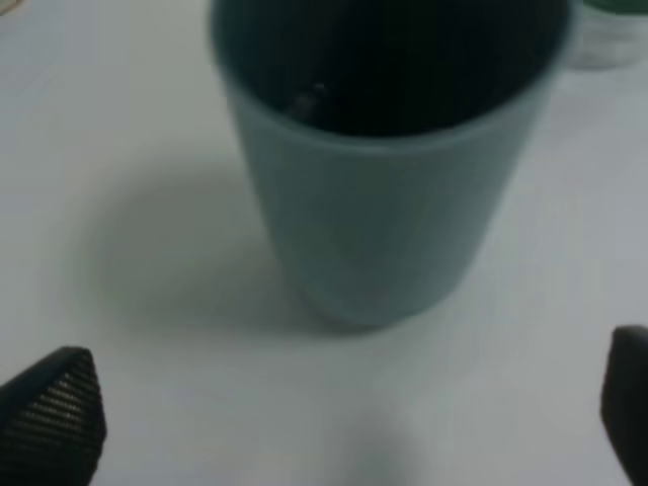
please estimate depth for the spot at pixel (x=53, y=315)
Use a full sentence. The camera is separated from the spot at pixel (x=53, y=315) by 0.212m.
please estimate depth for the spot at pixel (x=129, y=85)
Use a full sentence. The camera is separated from the spot at pixel (x=129, y=85) by 0.264m.
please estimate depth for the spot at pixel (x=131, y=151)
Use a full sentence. The camera is separated from the spot at pixel (x=131, y=151) by 0.245m.
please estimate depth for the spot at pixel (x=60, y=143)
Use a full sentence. The camera is separated from the spot at pixel (x=60, y=143) by 0.249m.
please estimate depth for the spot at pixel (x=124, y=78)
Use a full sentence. The camera is separated from the spot at pixel (x=124, y=78) by 0.266m.
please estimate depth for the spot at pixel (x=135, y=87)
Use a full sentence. The camera is separated from the spot at pixel (x=135, y=87) by 0.263m.
